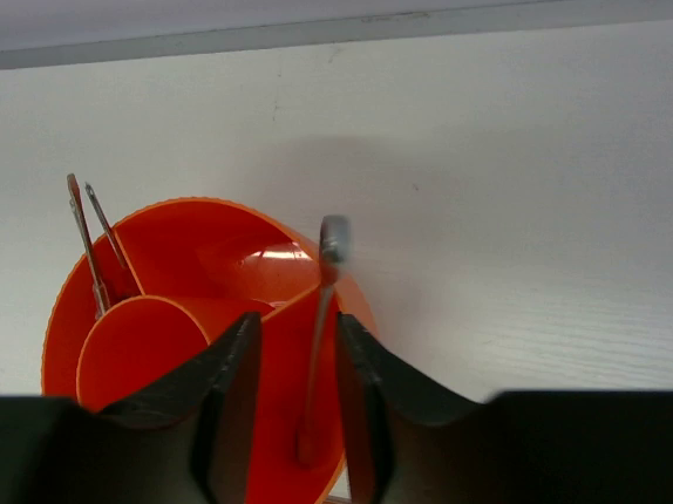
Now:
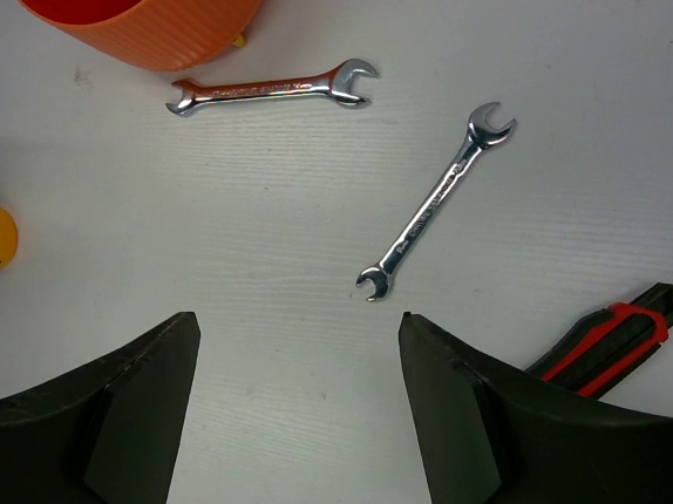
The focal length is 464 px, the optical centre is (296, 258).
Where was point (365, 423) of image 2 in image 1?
out of view
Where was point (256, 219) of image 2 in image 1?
out of view
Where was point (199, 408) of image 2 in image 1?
out of view
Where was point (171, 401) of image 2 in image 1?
on the gripper
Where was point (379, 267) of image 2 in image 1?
out of view
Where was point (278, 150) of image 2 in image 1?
out of view
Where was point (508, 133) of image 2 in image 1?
out of view
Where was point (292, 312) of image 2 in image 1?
out of view
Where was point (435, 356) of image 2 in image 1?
on the gripper
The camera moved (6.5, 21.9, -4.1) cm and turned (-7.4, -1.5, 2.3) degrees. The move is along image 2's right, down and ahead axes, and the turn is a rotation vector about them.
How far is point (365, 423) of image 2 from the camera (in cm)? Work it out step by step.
Match in image 1: out of view, so can't triangulate
Depth: about 29.0 cm
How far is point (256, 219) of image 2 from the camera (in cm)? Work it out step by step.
Match in image 1: out of view, so can't triangulate
Depth: about 31.2 cm
